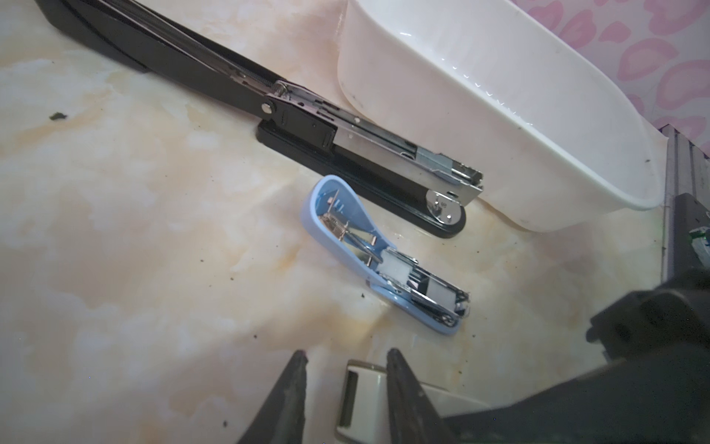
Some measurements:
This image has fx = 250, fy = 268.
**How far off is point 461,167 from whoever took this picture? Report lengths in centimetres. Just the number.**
15.5

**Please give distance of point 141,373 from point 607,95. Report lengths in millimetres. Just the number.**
371

